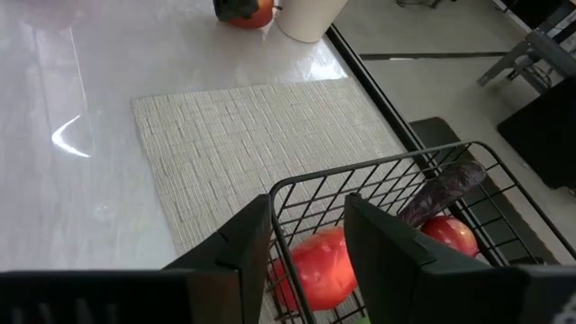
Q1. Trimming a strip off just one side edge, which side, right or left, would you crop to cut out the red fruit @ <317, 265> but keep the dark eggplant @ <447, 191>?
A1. left

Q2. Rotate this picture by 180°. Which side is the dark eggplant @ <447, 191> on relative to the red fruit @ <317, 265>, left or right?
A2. left

